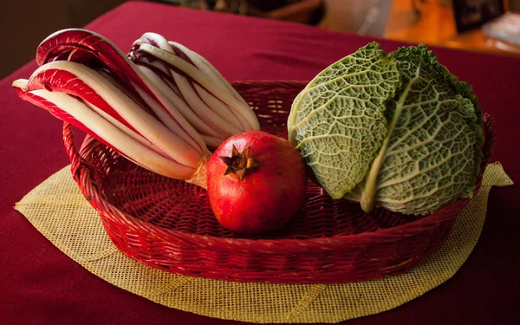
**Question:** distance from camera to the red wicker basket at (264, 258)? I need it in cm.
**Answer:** Its depth is about 67.0 cm.

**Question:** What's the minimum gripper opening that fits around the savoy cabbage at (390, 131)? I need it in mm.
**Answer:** 181 mm or so.

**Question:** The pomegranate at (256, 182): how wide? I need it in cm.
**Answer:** Roughly 9.5 cm.

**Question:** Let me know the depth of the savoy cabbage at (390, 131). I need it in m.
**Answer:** 0.675 m.

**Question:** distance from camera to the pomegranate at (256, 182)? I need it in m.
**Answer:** I'd say 0.684 m.

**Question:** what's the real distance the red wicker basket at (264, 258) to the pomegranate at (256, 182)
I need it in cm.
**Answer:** Roughly 7.0 cm in a straight line.

